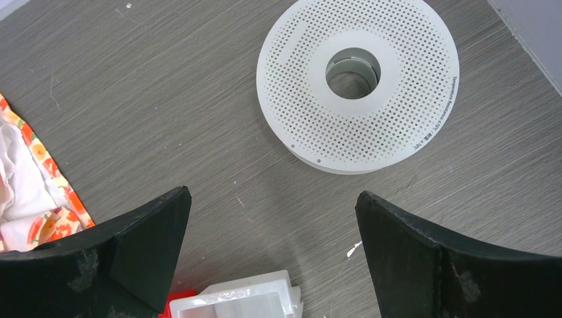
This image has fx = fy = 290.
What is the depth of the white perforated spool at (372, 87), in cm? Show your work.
Actual size ≈ 19.4 cm
Endpoints: (257, 87), (456, 87)
Size in the image = 456 - 257 = 199 px
Distance = focal length * actual size / size in the image = 290 * 19.4 / 199 = 28.3 cm
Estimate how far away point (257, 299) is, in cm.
34.3
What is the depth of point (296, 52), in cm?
29.9
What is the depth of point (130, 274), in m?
0.091
